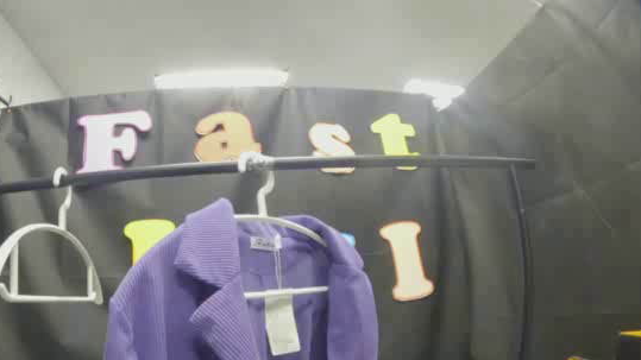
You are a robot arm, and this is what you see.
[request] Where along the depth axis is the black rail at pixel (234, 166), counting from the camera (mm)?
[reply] 480
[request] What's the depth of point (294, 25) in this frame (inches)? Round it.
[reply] 108
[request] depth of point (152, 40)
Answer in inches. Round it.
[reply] 104
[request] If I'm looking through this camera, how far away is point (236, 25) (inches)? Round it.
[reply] 105
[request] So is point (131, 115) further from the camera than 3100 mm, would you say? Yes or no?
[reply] No.
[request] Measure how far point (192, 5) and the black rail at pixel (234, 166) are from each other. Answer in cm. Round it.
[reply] 251
